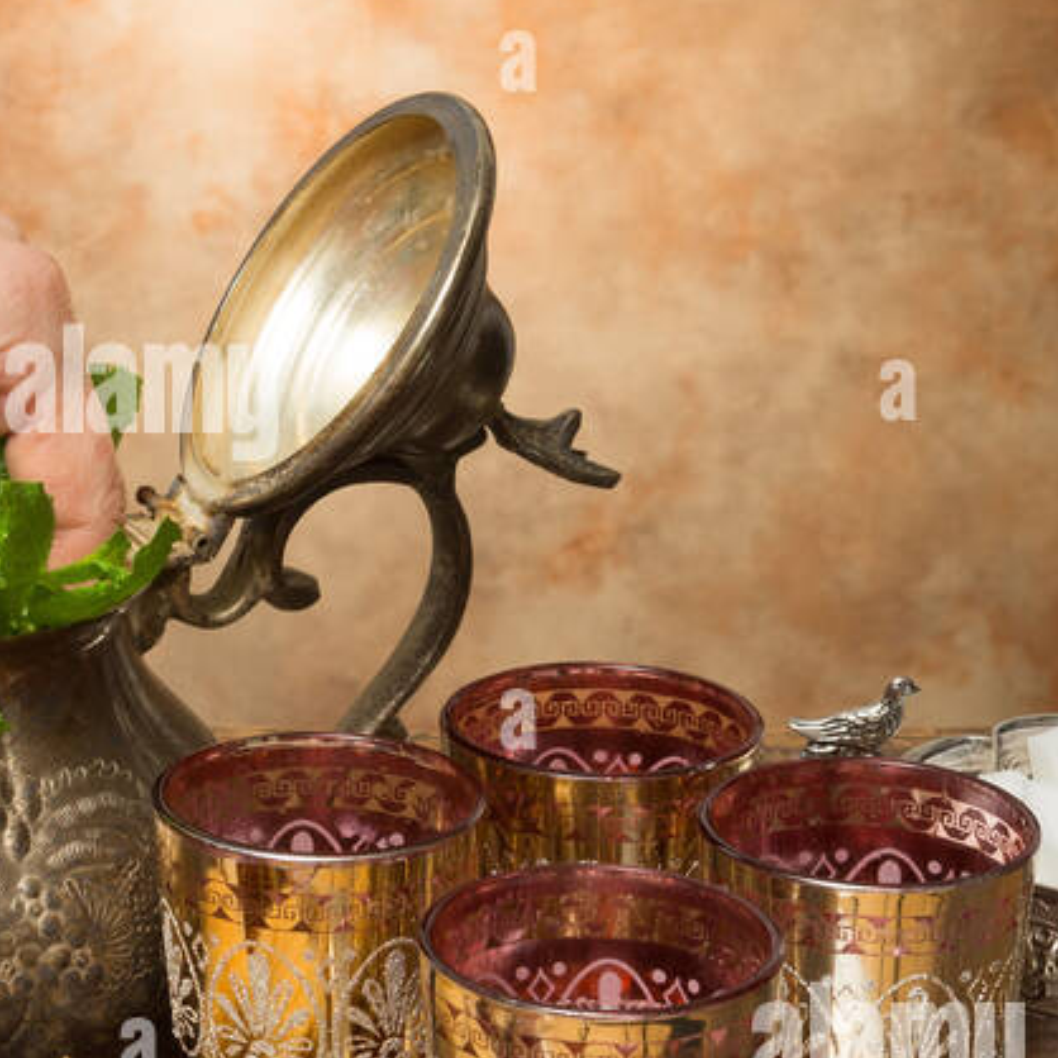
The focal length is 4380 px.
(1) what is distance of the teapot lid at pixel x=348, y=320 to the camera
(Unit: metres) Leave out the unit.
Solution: 0.800
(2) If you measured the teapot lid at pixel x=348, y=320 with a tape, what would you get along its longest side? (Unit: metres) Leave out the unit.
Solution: 0.089
